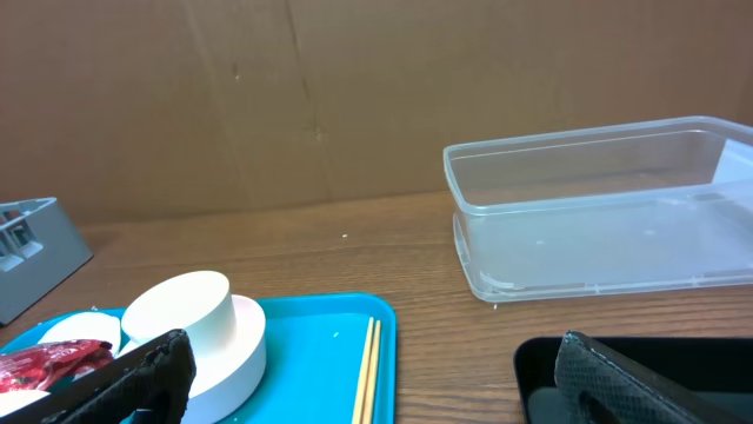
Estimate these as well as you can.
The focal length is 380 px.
Along its own axes, the gripper should go toward the black tray seen at x=707, y=364 by 218 millimetres right and 123 millimetres down.
Measured at the fingertips, my distance to the teal tray seen at x=314, y=335 is 286 millimetres.
The forward distance from the fingertips along the gripper's axis to the black tray seen at x=707, y=364 is 113 millimetres.
